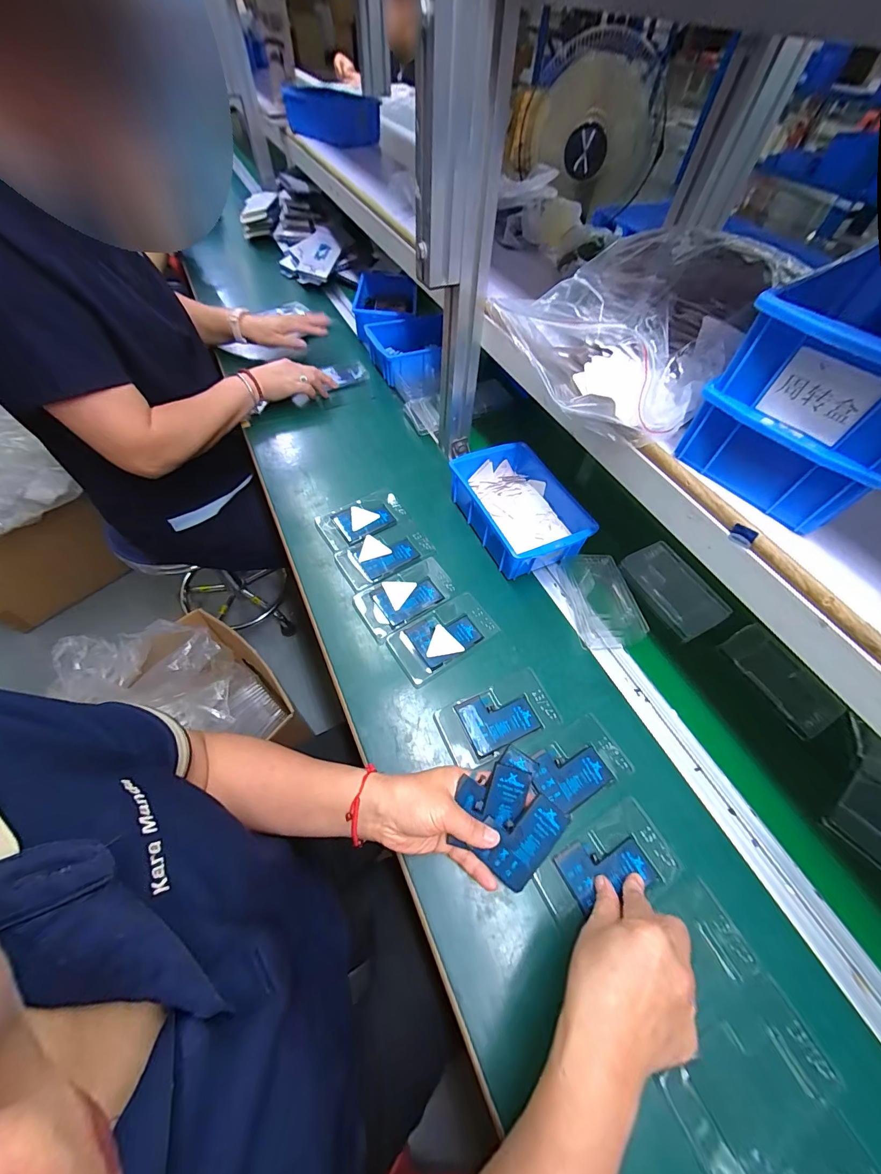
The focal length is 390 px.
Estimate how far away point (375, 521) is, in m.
0.584
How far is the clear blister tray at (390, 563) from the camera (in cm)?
55.9
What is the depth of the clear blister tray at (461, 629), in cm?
48.9
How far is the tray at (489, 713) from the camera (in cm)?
43.9
